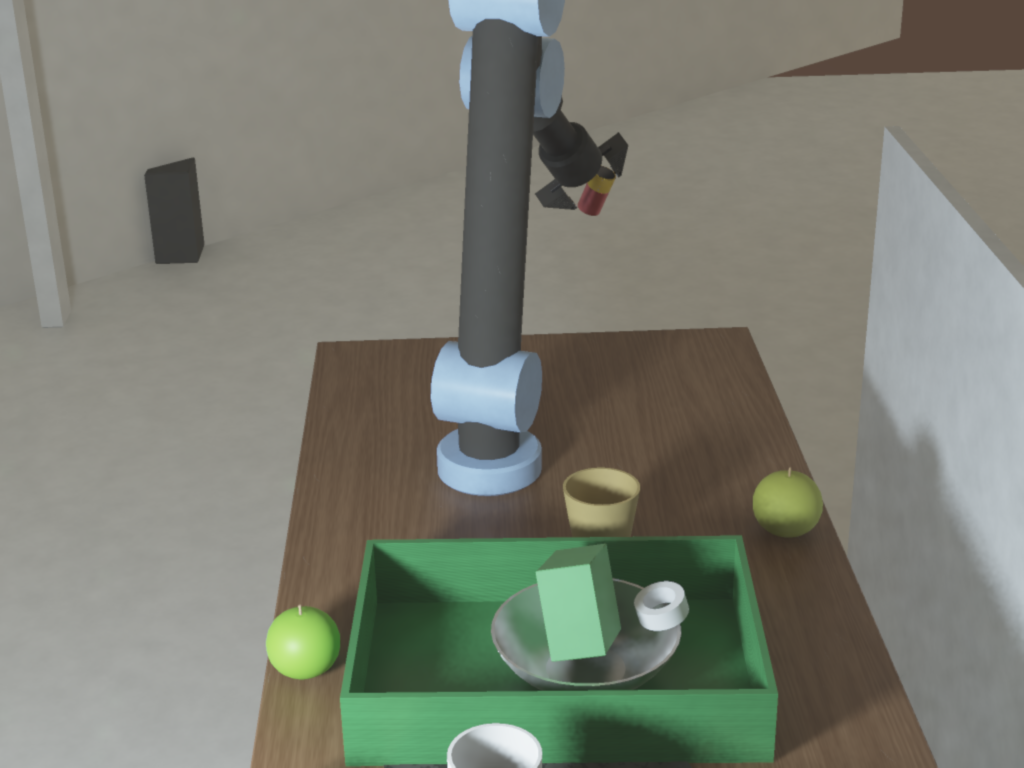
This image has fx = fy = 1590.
Q: Let me know the depth of the box at pixel (x=578, y=602). (in meters)
A: approximately 1.47 m
Q: Let me know the depth of the surface at (x=429, y=376). (in meters)
A: approximately 2.13 m
Q: Let me know the depth of the battery at pixel (x=596, y=192). (in meters)
A: approximately 2.13 m
